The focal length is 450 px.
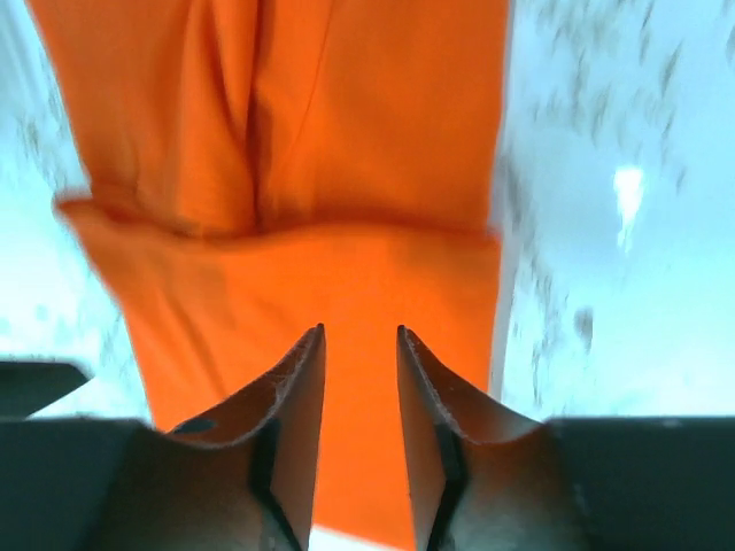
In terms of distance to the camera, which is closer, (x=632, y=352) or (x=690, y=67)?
(x=690, y=67)

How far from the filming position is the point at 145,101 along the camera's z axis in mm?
196

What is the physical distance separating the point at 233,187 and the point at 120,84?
8.3cm

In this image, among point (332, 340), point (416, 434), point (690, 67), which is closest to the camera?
point (416, 434)

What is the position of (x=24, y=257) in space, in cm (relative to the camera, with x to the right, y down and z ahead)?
(-23.6, -1.3, 30.7)

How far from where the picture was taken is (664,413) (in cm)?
17.9

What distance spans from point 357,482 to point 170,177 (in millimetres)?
180

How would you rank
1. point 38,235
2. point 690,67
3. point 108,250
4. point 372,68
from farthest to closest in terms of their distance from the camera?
point 38,235
point 108,250
point 372,68
point 690,67

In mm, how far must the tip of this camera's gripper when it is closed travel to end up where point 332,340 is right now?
62

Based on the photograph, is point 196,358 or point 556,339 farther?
point 196,358

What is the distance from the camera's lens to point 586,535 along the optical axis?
29mm

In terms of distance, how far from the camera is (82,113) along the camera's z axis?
225 mm

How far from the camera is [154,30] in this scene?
0.185 m

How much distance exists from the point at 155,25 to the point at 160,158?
0.176 feet

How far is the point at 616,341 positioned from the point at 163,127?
0.205 meters

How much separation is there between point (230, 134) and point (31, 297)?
10.11 inches

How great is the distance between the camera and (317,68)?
0.165 meters

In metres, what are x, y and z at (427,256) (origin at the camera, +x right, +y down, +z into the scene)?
(0.024, -0.008, 0.176)

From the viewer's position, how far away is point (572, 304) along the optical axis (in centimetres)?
17.4

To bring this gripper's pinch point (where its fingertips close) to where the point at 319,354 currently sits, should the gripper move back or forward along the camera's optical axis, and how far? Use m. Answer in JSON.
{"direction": "back", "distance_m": 0.025}

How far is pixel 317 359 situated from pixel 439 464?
0.206ft

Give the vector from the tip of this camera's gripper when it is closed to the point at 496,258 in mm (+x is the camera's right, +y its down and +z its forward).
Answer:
(52, -27, 22)

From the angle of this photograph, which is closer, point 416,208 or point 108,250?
point 416,208

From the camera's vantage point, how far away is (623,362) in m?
0.176

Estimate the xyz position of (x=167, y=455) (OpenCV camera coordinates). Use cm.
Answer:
(-1.7, 1.5, 3.8)

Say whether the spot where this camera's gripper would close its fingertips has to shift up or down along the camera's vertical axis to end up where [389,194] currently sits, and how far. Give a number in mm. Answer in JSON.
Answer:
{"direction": "up", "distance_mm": 52}

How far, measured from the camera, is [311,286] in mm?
197
